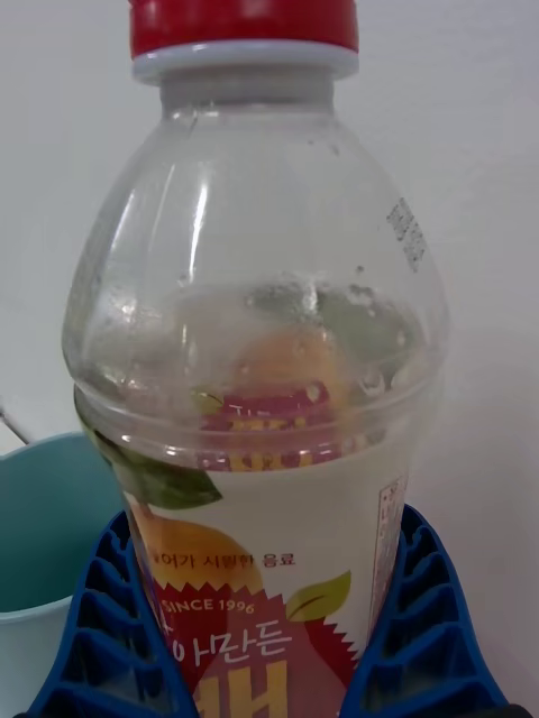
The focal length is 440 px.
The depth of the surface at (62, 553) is 36.7 cm.
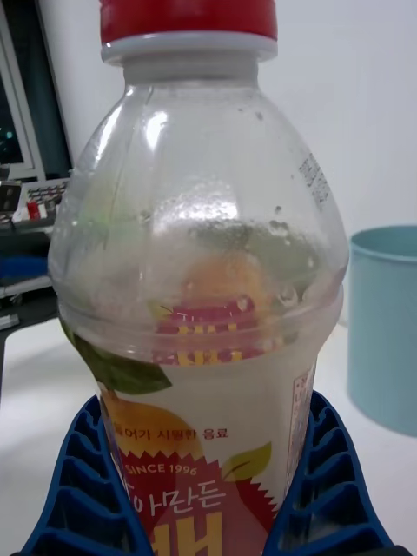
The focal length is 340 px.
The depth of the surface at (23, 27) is 275.0 cm.
